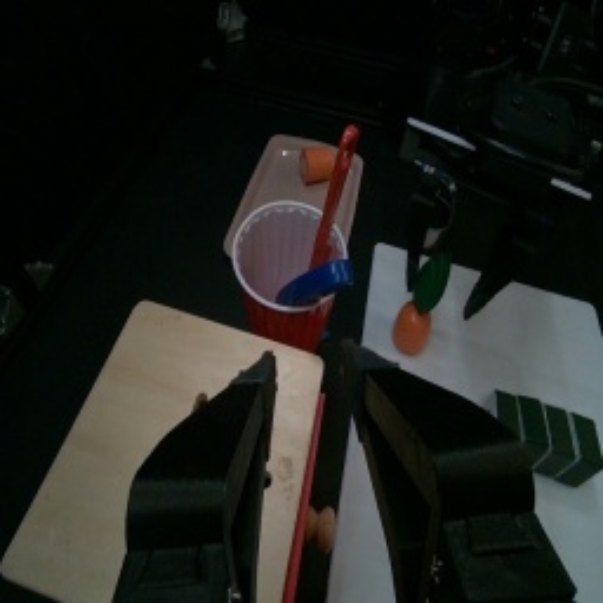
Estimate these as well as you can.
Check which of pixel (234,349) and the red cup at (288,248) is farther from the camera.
The red cup at (288,248)
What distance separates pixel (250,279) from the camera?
35.2 cm
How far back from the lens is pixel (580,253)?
49.5 cm
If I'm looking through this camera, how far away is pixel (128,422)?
23.4 cm
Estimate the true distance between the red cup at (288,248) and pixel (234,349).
13.1 cm
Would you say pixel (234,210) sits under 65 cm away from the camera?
Yes
